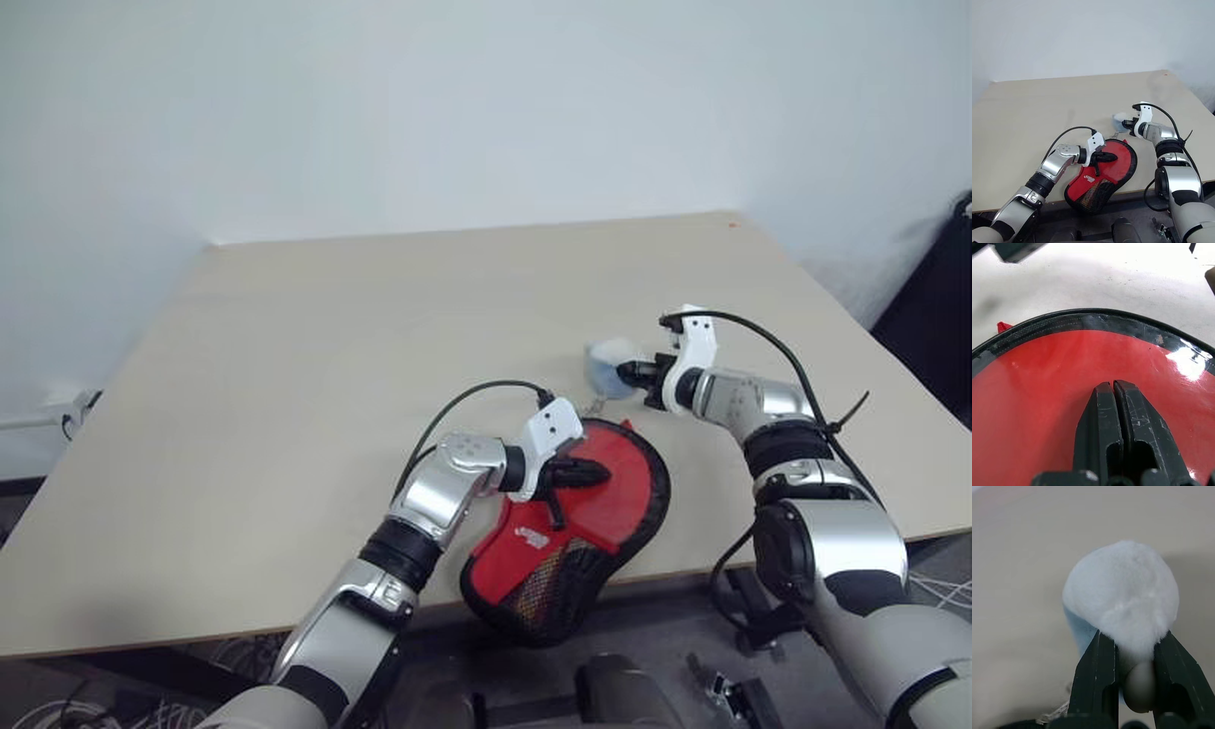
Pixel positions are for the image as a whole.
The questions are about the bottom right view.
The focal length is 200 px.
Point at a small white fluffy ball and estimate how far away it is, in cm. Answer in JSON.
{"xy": [1123, 598], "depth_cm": 7.2}
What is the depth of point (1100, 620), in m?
0.07
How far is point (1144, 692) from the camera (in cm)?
6.8
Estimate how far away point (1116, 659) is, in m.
0.07
